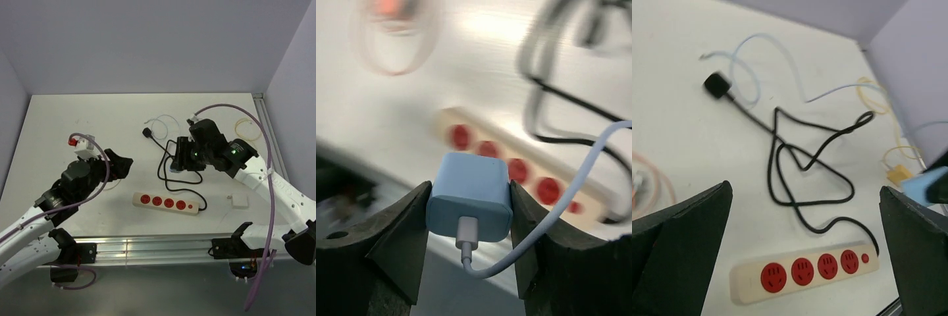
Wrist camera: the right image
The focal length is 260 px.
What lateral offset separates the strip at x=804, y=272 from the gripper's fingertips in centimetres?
1.0 cm to the left
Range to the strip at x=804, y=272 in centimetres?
36.1 cm
